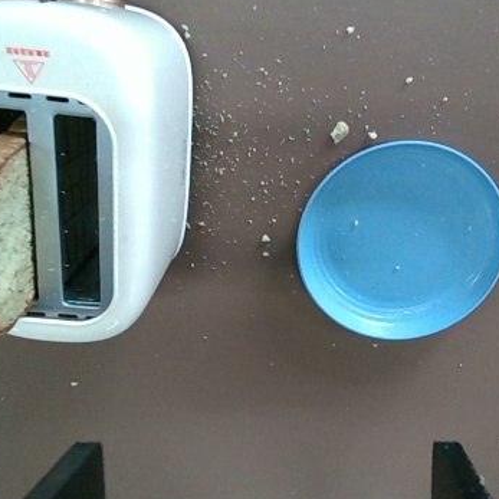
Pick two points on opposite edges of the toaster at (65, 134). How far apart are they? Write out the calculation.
Actual size: about 21.8 cm
Edges: (57, 0), (79, 341)
Apparent size = sqrt((79 - 57)^2 + (341 - 0)^2) = 342 px
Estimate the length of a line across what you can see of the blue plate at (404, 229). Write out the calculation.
Actual size: about 19.4 cm
Edges: (403, 141), (403, 338)
Apparent size = 338 - 141 = 197 px
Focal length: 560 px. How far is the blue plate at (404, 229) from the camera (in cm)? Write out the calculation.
Distance from the camera = focal length * actual size / apparent size = 560 * 19.4 / 197 = 55.1 cm
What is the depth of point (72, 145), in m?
0.36
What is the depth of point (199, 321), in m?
0.57
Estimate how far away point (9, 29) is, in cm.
30.9
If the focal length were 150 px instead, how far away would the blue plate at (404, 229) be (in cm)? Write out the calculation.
Distance from the camera = focal length * actual size / apparent size = 150 * 19.4 / 197 = 14.8 cm
